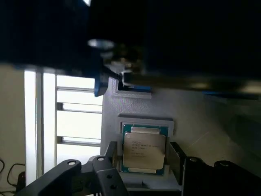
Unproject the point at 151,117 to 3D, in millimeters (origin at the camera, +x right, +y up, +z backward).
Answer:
(22, -19, -170)

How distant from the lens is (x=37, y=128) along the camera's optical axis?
18.2 cm

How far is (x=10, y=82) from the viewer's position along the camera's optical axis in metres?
1.008

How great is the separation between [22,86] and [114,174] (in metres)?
1.150

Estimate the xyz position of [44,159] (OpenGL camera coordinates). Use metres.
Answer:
(-0.101, -0.071, -0.188)

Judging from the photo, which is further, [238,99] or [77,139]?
[77,139]

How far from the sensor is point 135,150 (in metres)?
0.161

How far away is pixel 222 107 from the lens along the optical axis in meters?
0.168

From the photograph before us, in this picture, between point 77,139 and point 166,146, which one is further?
point 77,139

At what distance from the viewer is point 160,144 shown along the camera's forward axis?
6.30 inches

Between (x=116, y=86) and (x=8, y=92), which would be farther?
(x=8, y=92)

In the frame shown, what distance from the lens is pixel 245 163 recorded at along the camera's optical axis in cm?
17.3

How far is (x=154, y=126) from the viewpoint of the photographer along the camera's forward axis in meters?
0.162

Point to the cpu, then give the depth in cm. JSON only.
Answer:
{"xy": [143, 149], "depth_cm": 16.0}

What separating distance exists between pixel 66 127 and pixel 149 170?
10.3 cm

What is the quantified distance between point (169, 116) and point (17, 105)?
45.28 inches

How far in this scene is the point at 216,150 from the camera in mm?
173

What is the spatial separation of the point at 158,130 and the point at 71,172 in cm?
9.5
